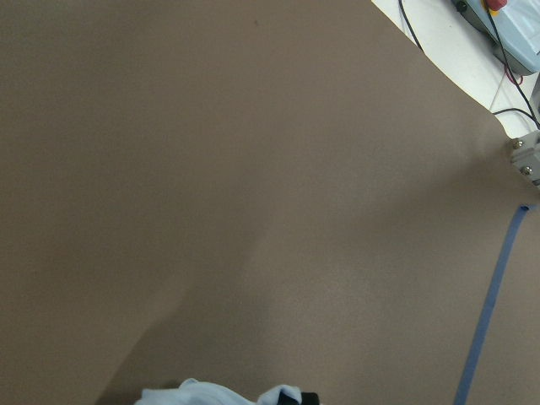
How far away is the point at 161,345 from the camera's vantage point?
0.663 feet

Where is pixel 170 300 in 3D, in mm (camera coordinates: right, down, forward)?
(-54, 52, 211)

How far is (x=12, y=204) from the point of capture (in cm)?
19.4

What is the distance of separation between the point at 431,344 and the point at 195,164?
204 mm

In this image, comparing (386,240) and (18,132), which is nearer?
(18,132)

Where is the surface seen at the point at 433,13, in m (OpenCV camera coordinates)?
(0.237, -0.279, 0.571)

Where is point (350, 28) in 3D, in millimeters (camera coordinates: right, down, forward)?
(68, -149, 332)

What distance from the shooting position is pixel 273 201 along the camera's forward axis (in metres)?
0.255

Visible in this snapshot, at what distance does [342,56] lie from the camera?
1.044ft

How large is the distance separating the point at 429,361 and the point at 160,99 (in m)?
0.249

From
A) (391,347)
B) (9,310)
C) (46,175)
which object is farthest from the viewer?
(391,347)

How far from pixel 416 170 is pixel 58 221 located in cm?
25.7

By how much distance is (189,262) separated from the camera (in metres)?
0.221

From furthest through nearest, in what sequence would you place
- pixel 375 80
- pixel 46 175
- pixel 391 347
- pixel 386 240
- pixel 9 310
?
pixel 375 80
pixel 386 240
pixel 391 347
pixel 46 175
pixel 9 310

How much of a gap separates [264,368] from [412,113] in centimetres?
23.9

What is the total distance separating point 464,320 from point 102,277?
10.00 inches

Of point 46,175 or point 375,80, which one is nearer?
point 46,175

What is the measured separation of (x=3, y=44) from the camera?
213 millimetres

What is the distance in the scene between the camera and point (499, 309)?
31.1cm

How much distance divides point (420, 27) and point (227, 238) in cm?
47.8

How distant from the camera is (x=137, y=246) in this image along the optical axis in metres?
0.213

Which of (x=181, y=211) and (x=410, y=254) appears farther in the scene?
(x=410, y=254)

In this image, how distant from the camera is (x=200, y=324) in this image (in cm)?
21.3
